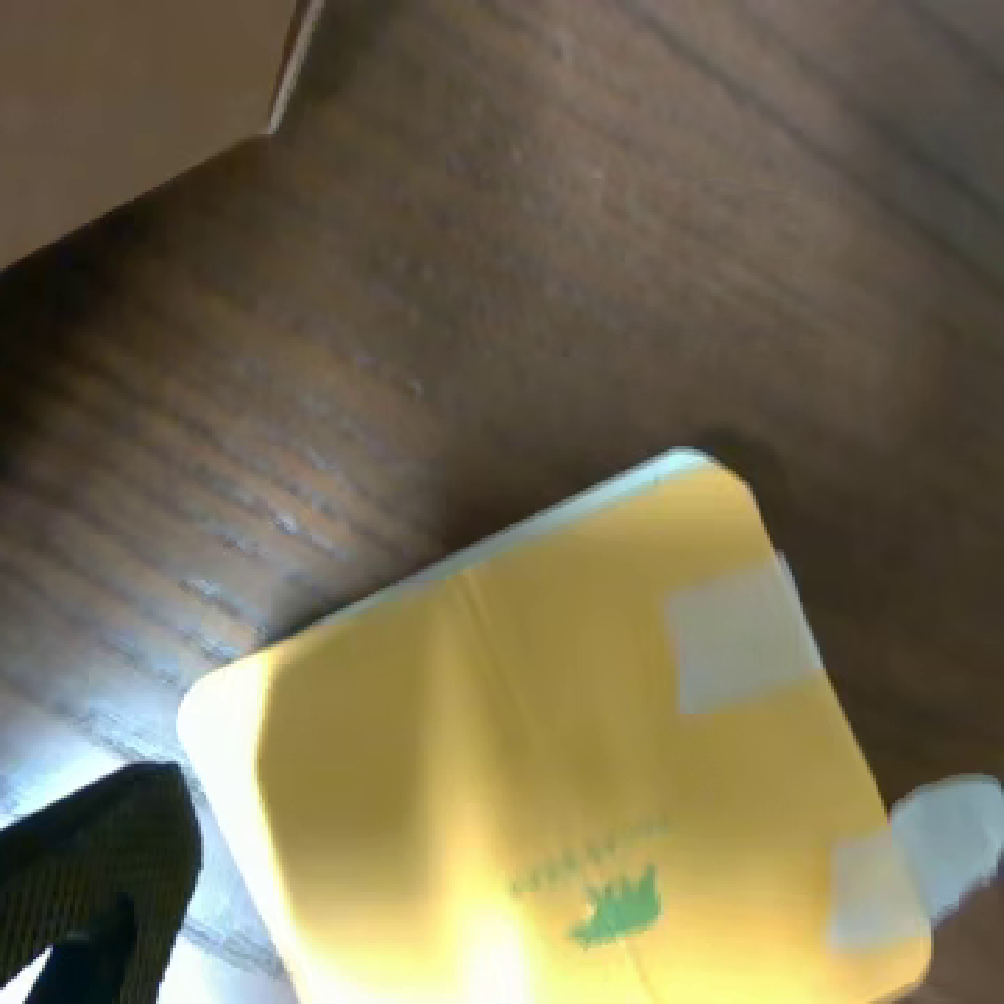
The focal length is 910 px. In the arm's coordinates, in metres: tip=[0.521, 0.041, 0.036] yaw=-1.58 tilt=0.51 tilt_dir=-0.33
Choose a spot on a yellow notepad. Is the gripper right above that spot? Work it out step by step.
Yellow notepad: at (534, 771)
Going straight down, the gripper lands at: (582, 768)
Gap right in the picture ≈ -0.007 m
Gap up in the picture ≈ 0.000 m
Picture right, in the arm's axes = (cos(yaw), sin(yaw)) = (cos(-1.58), sin(-1.58)) = (-0.009, -1.000)
Picture up, in the arm's axes = (-sin(yaw), cos(yaw)) = (1.000, -0.009)
Move = gap right × picture right + gap up × picture up = -0.007 × (-0.009, -1.000) + 0.000 × (1.000, -0.009) = (0.000, 0.007) m
Target = tip + move = (0.521, 0.041) + (0.000, 0.007) = (0.521, 0.048) m
Distance to move = √(0.000² + 0.007²) = 0.007 m
Lined up (within 0.02 m)? 0.007 < 0.02, so yes
